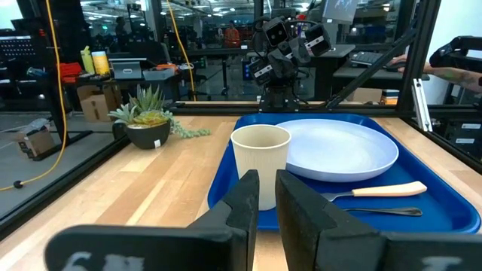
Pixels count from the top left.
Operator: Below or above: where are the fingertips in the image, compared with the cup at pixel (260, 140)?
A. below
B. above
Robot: A
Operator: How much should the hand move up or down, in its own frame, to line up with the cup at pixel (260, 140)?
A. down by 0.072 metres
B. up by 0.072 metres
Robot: A
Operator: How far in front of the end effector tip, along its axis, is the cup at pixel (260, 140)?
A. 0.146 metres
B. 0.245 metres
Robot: B
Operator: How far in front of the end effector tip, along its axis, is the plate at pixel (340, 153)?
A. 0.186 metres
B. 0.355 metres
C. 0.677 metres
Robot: B
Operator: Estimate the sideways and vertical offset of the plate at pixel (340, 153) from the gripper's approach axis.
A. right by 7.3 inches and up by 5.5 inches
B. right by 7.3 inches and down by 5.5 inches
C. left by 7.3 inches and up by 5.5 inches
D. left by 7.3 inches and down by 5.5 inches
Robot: B
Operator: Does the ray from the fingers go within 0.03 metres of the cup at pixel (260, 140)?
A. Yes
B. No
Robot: B
